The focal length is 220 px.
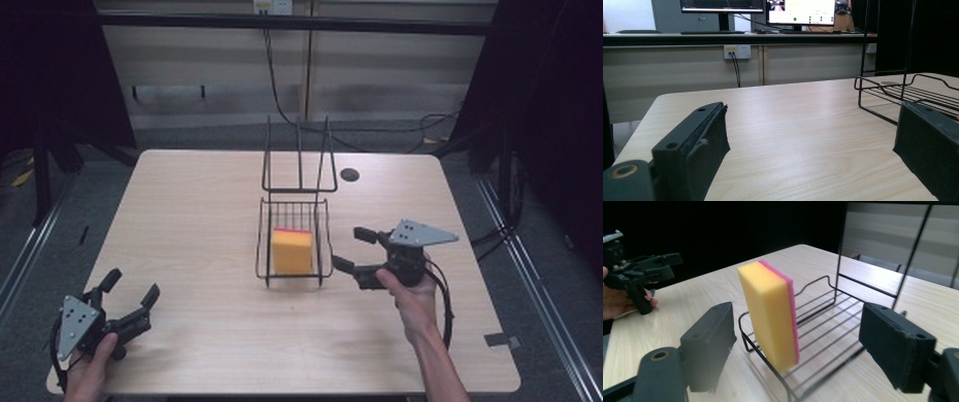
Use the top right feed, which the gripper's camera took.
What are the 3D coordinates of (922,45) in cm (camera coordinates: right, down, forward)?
(75.1, -29.6, 115.6)

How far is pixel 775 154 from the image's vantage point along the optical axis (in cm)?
25.0

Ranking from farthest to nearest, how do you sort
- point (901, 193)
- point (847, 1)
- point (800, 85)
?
point (847, 1) → point (800, 85) → point (901, 193)

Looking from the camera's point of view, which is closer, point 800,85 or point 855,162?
point 855,162

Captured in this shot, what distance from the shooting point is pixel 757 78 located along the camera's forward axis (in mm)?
1390

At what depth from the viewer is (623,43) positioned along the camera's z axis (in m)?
1.052

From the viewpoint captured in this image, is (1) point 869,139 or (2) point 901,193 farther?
(1) point 869,139

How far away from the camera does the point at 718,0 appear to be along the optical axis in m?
1.226

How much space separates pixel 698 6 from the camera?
1.217 meters

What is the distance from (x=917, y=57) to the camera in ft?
3.889

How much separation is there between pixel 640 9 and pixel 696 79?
1.408m

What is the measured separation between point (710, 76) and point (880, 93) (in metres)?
1.051

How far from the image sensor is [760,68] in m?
1.376

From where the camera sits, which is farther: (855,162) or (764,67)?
(764,67)

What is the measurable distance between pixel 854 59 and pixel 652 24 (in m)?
1.960

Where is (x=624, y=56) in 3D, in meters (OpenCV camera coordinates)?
(-0.775, -0.221, 1.134)

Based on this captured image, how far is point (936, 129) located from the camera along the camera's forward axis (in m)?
0.066

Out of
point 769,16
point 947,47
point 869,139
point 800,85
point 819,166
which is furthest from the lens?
point 769,16

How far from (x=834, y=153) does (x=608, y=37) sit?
3.835 feet

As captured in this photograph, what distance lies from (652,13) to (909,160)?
2.610 m

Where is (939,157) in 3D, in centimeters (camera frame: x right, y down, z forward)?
(4.7, 1.7, 6.5)

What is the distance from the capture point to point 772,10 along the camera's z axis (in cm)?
128.2

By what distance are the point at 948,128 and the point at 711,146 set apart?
75 mm
